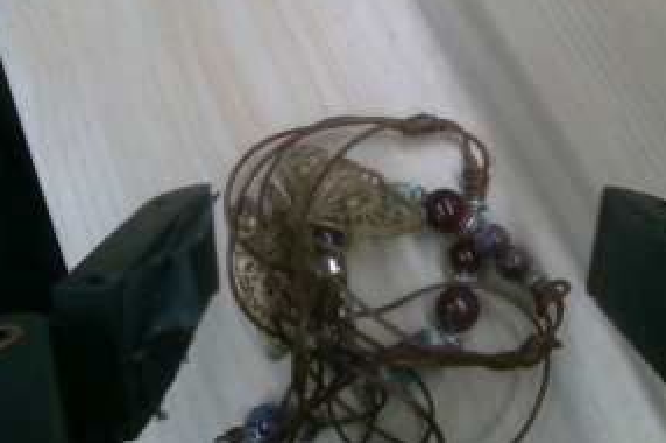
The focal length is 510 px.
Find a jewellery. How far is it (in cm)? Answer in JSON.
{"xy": [299, 224], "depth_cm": 11.8}
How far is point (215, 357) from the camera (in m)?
0.117
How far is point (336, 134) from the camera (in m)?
0.129
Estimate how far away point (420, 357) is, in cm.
11.1
